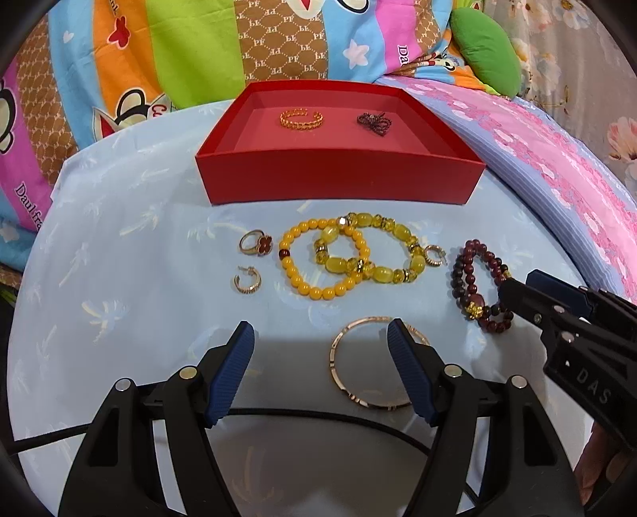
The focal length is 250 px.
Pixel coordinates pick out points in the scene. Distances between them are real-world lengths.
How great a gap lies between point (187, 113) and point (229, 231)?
0.923 ft

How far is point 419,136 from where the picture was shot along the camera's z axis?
287 millimetres

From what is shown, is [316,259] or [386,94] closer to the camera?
[316,259]

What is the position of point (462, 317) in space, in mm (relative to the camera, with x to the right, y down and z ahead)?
(97, 40, 142)

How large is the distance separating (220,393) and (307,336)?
2.77 inches

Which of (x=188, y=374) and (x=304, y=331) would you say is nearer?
(x=188, y=374)

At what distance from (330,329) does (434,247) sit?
0.102 m

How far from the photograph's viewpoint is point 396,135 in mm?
289

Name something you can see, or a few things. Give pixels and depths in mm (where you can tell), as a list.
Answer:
- red box (339,184): 188 mm
- flower ring (257,242)
- dark red bead bracelet (478,286)
- thin gold bangle (358,378)
- striped cartoon blanket (119,60)

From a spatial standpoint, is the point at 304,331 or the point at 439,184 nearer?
the point at 304,331

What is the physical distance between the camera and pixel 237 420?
0.340ft

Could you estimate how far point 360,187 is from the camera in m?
0.191

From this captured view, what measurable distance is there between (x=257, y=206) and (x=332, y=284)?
3.64 inches

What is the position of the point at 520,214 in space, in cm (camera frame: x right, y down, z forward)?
(23.7, -5.2, 21.3)

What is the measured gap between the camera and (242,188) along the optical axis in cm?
18.4

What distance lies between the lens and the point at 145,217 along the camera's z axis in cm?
19.0

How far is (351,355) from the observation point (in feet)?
0.421

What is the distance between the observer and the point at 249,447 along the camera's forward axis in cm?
9.5
